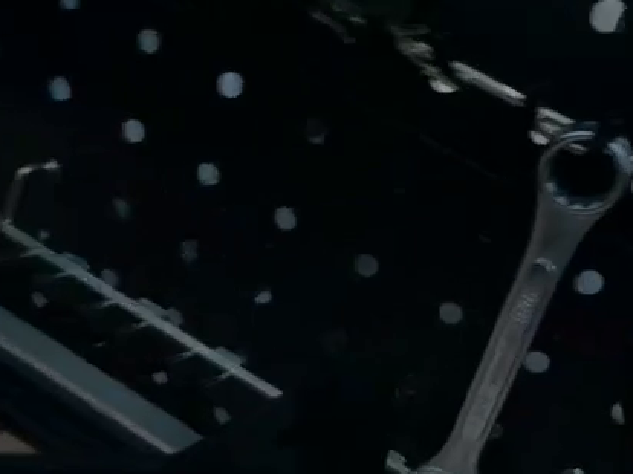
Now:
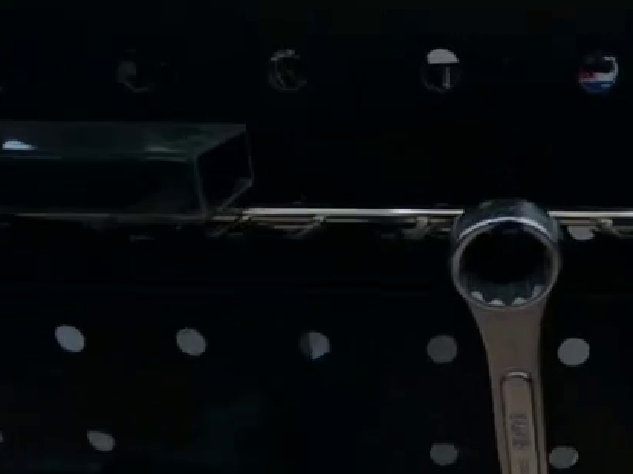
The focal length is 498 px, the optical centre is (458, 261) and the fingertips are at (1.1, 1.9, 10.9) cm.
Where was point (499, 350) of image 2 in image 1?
[542, 242]
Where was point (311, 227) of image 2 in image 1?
[454, 80]
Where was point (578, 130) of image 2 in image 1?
out of view
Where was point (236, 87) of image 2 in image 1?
out of view
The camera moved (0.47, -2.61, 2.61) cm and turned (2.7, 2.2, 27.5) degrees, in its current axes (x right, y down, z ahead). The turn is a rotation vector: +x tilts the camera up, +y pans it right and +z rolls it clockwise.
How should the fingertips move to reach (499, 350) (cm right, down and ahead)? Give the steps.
In image 1: (542, 242)
Lens distortion: small
Without the rotation = (542, 242) rotated by (-2.7, -2.2, -27.5) degrees = (510, 233)
Shift in y = 233 − 350 = -117 px
Pixels from centre = 233 − 261 = -28 px
Depth = (focal length × move down − pixels from centre × move ahead) / shift = (498 × (-2.61) − (-28) × 2.61) / (-117) = (-1299.78 − (-73.08)) / (-117) = -1226.7 / (-117) = 10.5 cm
Right of the camera = (x − centre x) × depth / focal length = (499 − 458) × 10.5 / 498 = 0.9 cm
Down from the camera = (y − centre y) × depth / focal length = (350 − 261) × 10.5 / 498 = 1.9 cm
Offset = (right, down, depth) − fingertips = (0.9, 1.9, 10.5) − (1.1, 1.9, 10.9) = (-0.2, 0.0, -0.4) cm
If I closed now, would that point be between the fingertips? yes
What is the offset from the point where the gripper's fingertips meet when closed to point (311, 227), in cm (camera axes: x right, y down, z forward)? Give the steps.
In image 1: (454, 80)
Lens distortion: small
Without the rotation = (454, 80) rotated by (-2.7, -2.2, -27.5) degrees = (359, 131)
Shift in y = 131 − 227 = -96 px
Pixels from centre = 131 − 261 = -130 px
Depth = (focal length × move down − pixels from centre × move ahead) / shift = (498 × (-2.61) − (-130) × 2.61) / (-96) = (-1299.78 − (-339.3)) / (-96) = -960.48 / (-96) = 10.0 cm
Right of the camera = (x − centre x) × depth / focal length = (311 − 458) × 10.0 / 498 = -3.0 cm
Down from the camera = (y − centre y) × depth / focal length = (227 − 261) × 10.0 / 498 = -0.7 cm
Offset = (right, down, depth) − fingertips = (-3.0, -0.7, 10.0) − (1.1, 1.9, 10.9) = (-4.1, -2.6, -0.9) cm
If I closed now, would that point be between the fingertips? no
